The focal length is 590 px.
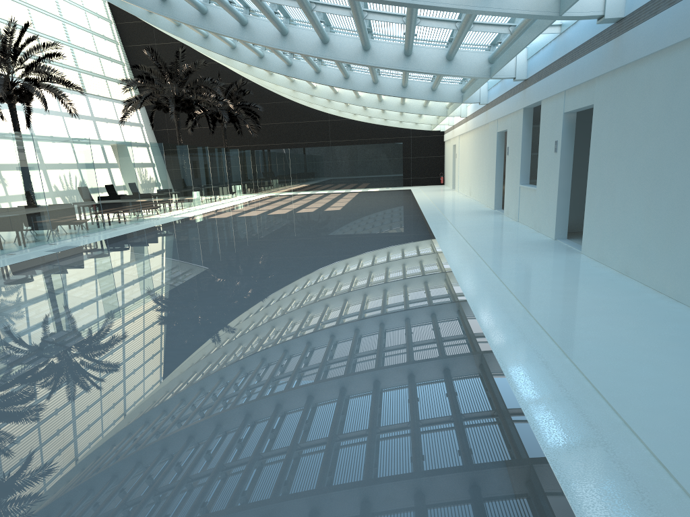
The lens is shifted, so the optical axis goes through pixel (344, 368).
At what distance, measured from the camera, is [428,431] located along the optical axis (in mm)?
3706

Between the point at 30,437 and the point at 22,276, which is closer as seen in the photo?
the point at 30,437

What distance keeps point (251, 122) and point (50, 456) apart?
124 feet

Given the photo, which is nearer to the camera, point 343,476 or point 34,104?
point 343,476

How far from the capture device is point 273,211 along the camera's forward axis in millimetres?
22752

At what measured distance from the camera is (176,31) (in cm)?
1919

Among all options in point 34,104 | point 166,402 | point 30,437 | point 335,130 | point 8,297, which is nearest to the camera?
point 30,437

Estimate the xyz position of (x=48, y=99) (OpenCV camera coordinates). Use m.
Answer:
(-13.66, -12.37, 27.04)

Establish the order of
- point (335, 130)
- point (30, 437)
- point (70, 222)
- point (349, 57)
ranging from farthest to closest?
point (335, 130), point (70, 222), point (349, 57), point (30, 437)

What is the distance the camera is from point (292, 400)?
4.30 metres

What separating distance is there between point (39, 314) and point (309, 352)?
162 inches

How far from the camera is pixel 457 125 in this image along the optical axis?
28.7 metres

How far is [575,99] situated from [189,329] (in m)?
7.78

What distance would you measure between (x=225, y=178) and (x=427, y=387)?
2867 centimetres

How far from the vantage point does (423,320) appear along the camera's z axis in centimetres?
626

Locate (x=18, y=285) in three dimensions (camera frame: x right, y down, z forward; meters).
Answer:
(-5.29, -1.33, 9.52)

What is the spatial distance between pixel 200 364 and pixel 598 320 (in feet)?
12.6

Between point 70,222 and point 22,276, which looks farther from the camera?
point 70,222

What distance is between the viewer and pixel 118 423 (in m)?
4.05

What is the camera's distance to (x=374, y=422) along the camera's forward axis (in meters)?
3.87

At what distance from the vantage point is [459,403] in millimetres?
4099

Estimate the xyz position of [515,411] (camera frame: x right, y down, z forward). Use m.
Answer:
(1.14, 0.29, 3.93)

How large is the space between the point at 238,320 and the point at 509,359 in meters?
3.14
